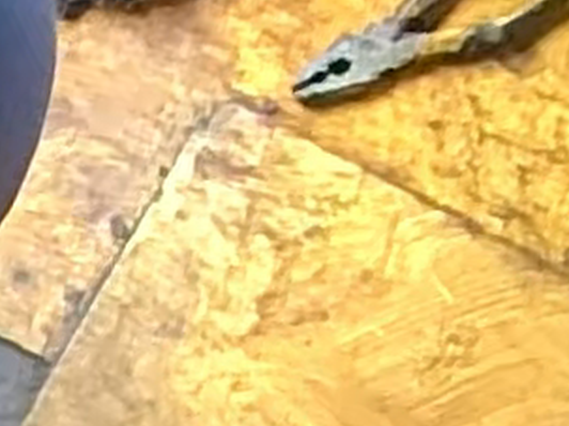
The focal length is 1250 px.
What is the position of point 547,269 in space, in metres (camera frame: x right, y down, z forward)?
(0.139, 0.030, 0.673)

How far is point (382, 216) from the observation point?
674 mm

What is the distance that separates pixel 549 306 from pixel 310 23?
202mm

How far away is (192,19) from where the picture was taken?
0.697m

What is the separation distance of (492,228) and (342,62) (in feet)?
0.401

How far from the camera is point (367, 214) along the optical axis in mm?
675

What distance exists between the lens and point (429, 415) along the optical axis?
2.079 feet

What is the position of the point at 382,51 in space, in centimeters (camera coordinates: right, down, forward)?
(5.3, -8.8, 70.4)

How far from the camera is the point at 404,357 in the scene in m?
0.644

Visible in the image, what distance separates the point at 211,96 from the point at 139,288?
0.117m

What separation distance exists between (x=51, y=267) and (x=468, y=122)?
0.239 metres

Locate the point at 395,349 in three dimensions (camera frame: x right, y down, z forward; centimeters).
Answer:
(5.7, 7.1, 64.5)

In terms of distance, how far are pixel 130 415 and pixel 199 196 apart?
0.409 ft

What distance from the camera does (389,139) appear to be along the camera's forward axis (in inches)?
27.31

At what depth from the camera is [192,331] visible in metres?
0.640

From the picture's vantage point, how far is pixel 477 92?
0.702m

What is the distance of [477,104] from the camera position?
699mm

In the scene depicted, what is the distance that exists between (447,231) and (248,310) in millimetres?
115
